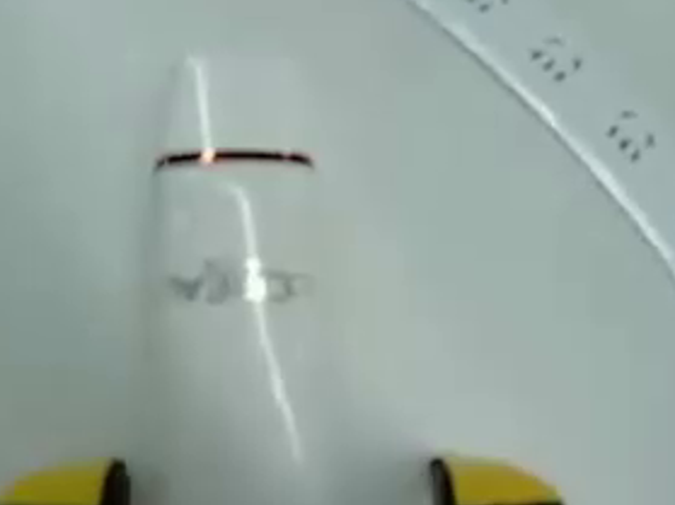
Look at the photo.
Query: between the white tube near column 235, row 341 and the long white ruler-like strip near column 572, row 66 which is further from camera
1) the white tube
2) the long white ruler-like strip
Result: 2
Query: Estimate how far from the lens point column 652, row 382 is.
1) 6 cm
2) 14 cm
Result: 2
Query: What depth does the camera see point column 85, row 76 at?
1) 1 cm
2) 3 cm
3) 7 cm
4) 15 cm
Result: 4
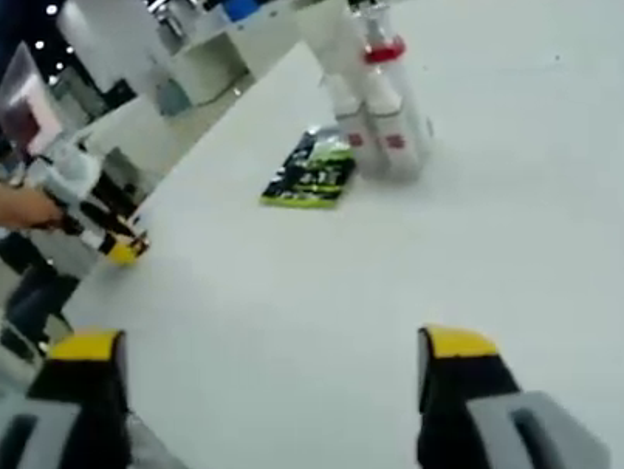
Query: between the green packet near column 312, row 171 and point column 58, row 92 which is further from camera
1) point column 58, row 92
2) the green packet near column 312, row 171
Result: 1
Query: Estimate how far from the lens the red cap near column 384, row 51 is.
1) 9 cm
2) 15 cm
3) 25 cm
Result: 3
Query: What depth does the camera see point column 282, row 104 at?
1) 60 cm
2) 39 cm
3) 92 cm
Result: 1
